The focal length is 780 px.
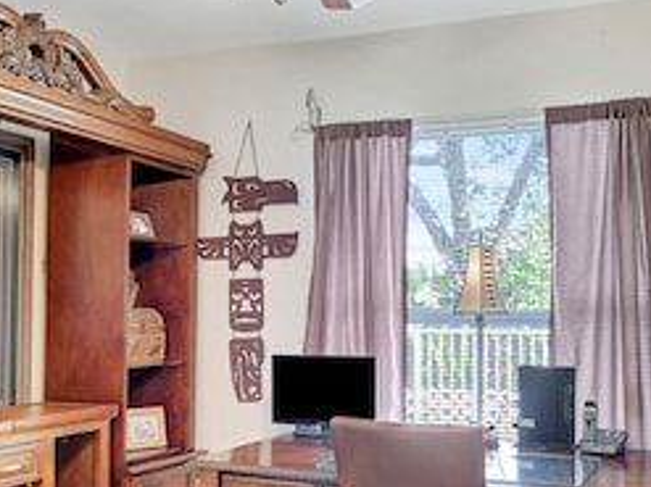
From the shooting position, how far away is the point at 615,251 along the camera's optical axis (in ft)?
9.45

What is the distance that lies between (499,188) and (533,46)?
0.60 meters

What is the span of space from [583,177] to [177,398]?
2053mm

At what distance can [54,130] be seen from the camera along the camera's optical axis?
3.06 meters

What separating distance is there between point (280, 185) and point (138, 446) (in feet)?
4.26

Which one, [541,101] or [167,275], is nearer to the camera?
[541,101]

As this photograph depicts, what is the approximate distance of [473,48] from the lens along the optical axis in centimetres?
328

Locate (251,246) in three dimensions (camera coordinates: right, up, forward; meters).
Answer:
(-0.32, -0.02, 3.69)

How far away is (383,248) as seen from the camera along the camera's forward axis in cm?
331

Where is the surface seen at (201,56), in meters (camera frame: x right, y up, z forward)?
(-0.56, 0.89, 3.94)

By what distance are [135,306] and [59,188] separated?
643 millimetres

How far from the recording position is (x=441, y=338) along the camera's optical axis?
329cm

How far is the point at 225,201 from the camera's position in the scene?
149 inches

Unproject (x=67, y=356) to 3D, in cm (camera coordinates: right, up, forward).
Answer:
(-105, -48, 343)

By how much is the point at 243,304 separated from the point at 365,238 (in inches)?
27.8

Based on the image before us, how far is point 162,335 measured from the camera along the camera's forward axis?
12.1ft

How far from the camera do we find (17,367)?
3.41 meters

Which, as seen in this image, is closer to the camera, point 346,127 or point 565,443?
point 565,443

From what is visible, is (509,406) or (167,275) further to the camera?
(167,275)

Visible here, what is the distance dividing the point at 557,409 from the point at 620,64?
138 cm

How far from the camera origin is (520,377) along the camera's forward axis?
285cm
